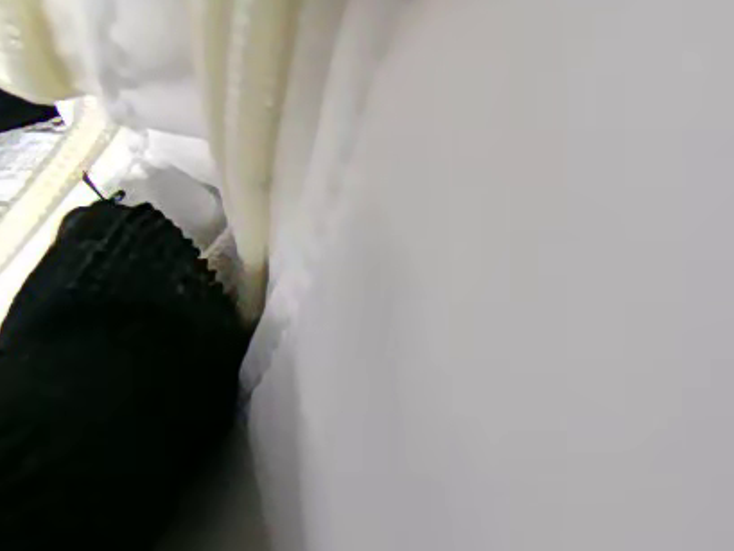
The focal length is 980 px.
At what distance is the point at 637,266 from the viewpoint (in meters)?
0.067

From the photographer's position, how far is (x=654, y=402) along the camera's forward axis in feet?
0.210

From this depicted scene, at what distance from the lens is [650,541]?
0.202 ft

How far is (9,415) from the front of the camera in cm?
7.5

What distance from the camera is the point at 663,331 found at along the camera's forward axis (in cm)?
6.5
